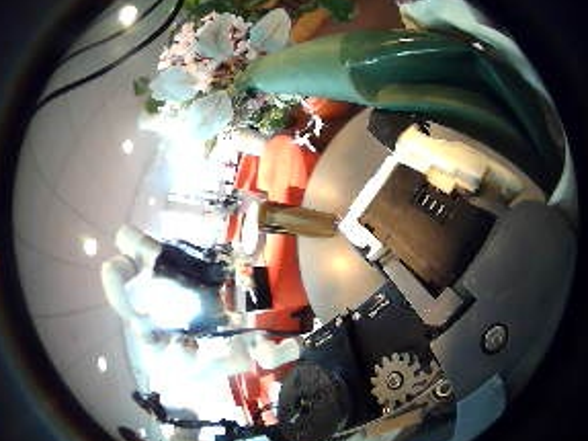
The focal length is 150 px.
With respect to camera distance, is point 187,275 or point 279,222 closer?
point 187,275

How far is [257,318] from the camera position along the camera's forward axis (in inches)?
56.08

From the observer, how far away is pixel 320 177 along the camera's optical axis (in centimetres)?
68.8

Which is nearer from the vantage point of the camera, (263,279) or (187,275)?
(187,275)

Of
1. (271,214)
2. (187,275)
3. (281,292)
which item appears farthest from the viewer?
(281,292)

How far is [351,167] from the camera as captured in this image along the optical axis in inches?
21.18

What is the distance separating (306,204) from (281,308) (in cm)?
108.7

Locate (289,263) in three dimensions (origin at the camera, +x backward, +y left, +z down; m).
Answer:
(-1.209, 0.033, 0.343)

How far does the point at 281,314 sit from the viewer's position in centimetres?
155.3

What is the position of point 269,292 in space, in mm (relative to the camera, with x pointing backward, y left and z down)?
(-1219, 205, 599)

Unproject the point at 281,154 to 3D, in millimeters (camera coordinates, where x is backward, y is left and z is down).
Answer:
(-2010, 169, -894)

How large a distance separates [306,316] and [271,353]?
136.6 centimetres

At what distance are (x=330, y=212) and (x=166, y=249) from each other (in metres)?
0.541

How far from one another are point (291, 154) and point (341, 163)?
4.267ft

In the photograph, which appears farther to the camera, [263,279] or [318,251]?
[263,279]

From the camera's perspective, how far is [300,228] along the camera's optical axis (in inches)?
19.33

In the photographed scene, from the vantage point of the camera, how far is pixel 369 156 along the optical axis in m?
0.469

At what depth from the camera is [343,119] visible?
1.643 m

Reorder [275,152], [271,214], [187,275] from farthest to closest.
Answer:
[275,152] > [271,214] > [187,275]

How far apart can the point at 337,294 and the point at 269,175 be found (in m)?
2.083

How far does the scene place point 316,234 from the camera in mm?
536

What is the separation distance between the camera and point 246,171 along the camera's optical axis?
328.8 centimetres

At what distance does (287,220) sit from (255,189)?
286.7 centimetres
